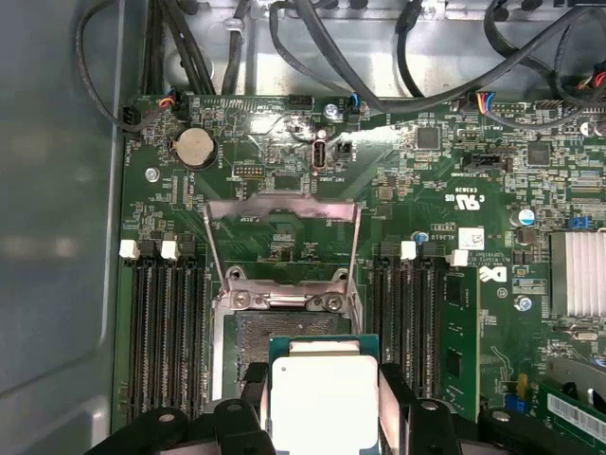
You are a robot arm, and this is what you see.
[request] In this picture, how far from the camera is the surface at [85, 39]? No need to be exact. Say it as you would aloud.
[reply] Seventeen centimetres.
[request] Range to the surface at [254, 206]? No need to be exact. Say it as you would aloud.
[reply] Twenty centimetres.
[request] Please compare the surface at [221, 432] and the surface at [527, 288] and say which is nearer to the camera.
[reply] The surface at [221, 432].
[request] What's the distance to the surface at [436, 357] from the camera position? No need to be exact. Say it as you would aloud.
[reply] Nineteen centimetres.
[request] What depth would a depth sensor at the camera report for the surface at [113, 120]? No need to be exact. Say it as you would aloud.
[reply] Eighteen centimetres.
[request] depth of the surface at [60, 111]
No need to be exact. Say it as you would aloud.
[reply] Fifteen centimetres.
